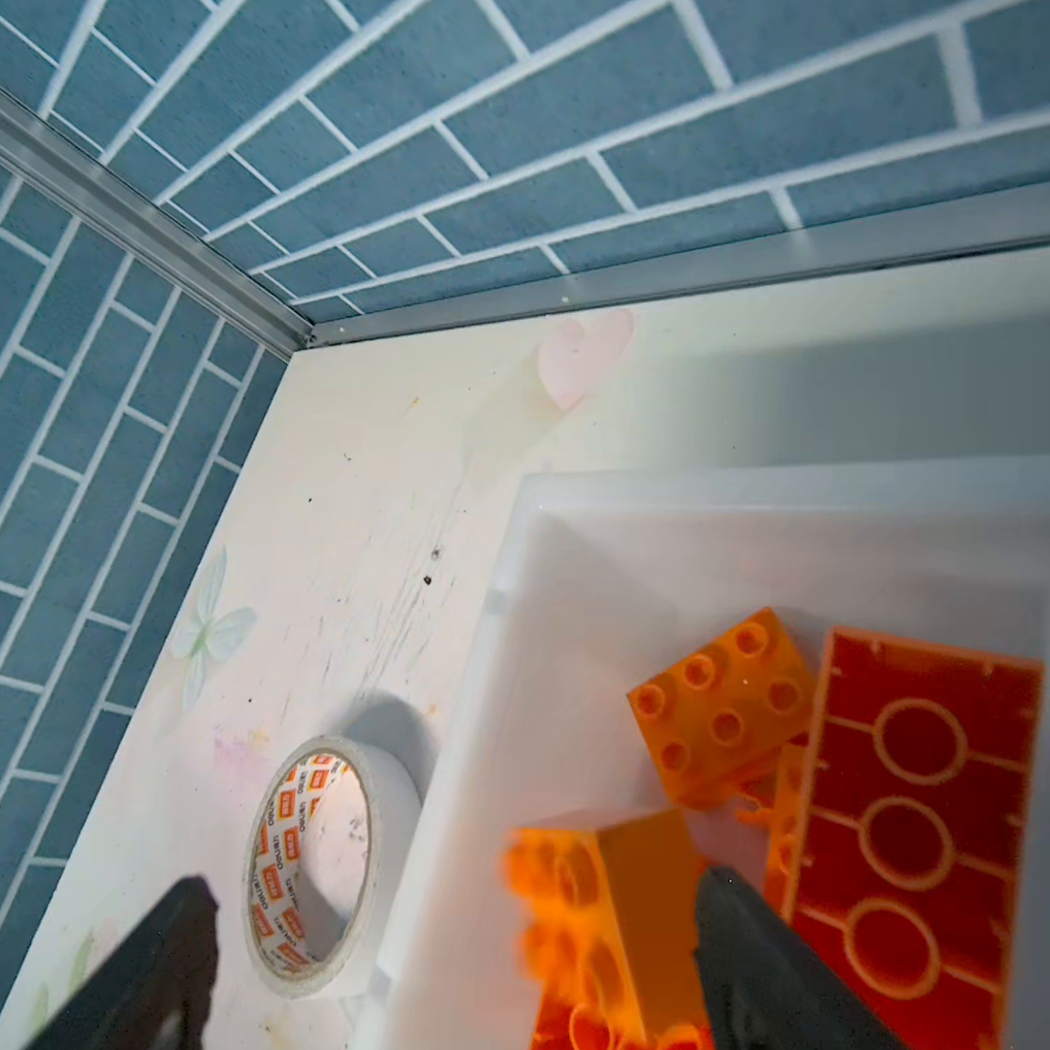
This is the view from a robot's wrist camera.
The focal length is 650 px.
Question: Vertically in the frame, which direction is the blue brick seen at <872, 103> from the orange brick seen at <716, 713>: down or up?
Answer: up

Question: Does the blue brick seen at <872, 103> have a width smaller than 1.7 centimeters? Reply YES or NO.
Answer: NO

Question: Which direction must the blue brick seen at <872, 103> be moved, horizontally, to be centred in the photograph?
Answer: left

